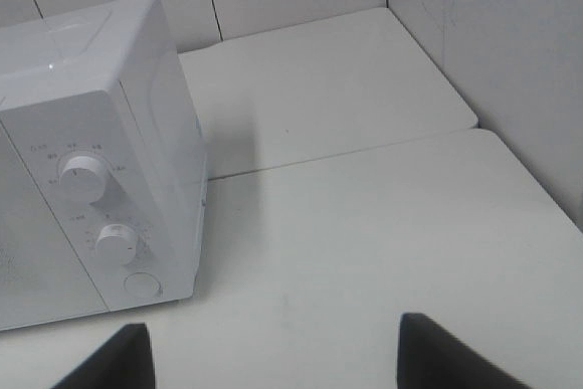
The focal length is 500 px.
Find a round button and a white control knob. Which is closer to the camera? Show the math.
Round button: at (142, 285), depth ≈ 48.1 cm
White control knob: at (84, 175), depth ≈ 39.3 cm
Compare the depths: 39.3 < 48.1
Closer: white control knob
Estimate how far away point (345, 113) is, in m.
0.774
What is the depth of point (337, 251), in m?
0.525
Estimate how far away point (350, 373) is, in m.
0.415
